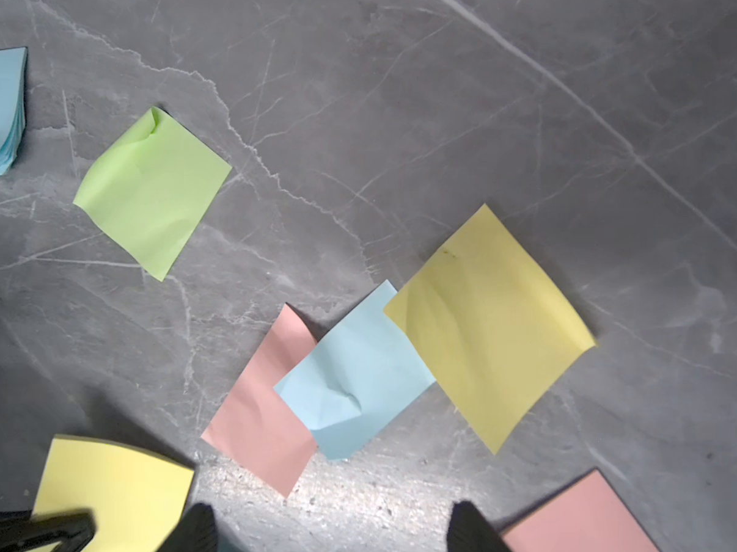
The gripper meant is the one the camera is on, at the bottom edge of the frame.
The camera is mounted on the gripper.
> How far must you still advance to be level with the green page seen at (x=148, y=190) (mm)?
174mm
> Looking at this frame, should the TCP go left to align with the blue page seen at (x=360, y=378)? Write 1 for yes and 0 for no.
0
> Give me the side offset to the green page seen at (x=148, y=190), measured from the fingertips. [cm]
Left 10.1cm
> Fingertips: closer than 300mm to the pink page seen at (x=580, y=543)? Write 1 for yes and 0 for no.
1
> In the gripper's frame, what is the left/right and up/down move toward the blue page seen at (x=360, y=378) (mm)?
Right 19mm, down 41mm
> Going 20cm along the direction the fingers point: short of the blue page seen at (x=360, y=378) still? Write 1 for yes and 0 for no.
0
